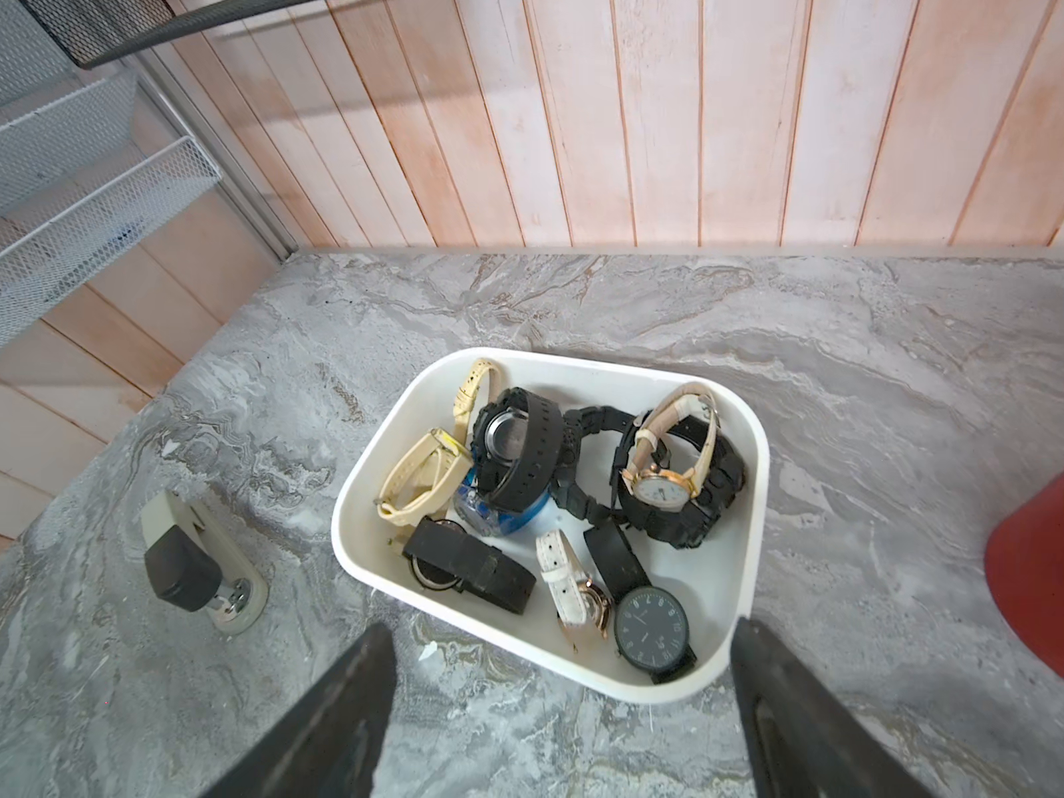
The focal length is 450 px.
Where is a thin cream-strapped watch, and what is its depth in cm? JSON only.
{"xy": [658, 486], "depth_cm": 23.7}
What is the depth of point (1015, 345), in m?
0.307
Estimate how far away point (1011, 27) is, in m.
0.282
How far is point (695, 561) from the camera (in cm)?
26.7
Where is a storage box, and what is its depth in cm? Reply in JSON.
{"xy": [707, 574], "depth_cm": 26.0}
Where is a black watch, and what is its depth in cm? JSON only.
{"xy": [681, 527], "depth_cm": 24.7}
